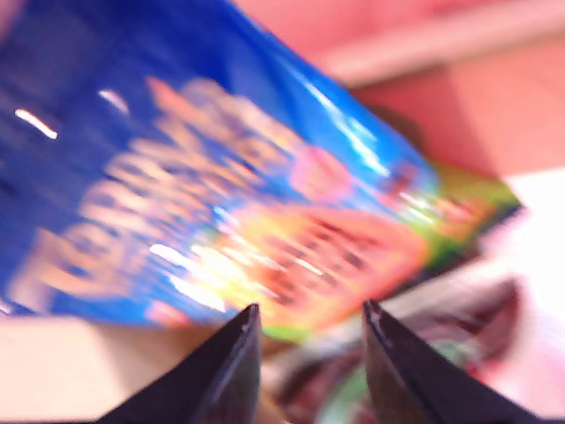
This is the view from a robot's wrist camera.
### Along the viewing direction, how far away is pixel 453,270? In cm, please.
Approx. 18.7 centimeters.

### Let me know the depth of pixel 96,384. In cm, please.
Approx. 18.5 centimeters.

### How far from the camera would you say pixel 280,96 is? In cm, please.
Approx. 11.3 centimeters.

### Tell me how far into the scene pixel 313,311 sits, measured from the camera. In cm, please.
Approx. 18.3 centimeters.

### how far apart pixel 313,311 and pixel 32,404
In cm, please.
Approx. 11.2 centimeters.

